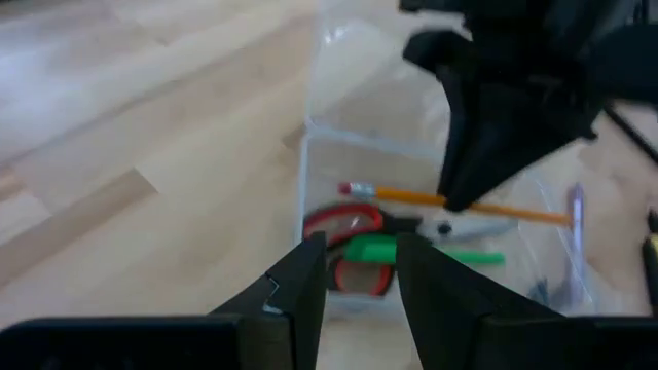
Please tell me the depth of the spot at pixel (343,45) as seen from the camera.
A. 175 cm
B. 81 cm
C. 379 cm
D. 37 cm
D

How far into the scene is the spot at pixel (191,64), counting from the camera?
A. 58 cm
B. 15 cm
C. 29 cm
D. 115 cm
C

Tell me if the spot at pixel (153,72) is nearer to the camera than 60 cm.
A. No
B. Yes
B

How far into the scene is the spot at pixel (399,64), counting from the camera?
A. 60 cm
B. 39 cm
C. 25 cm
B

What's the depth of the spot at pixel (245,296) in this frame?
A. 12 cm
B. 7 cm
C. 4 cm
B

